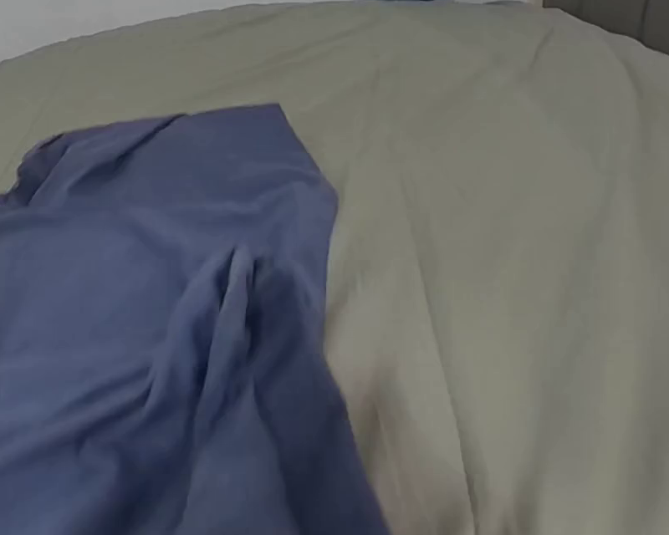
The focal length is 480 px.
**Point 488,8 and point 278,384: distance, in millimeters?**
792mm

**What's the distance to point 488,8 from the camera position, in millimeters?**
728mm

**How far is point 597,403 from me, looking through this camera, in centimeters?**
18.4cm

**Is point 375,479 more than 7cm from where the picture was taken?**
Yes

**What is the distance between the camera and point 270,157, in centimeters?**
30.1cm

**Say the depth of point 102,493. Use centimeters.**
14.6cm

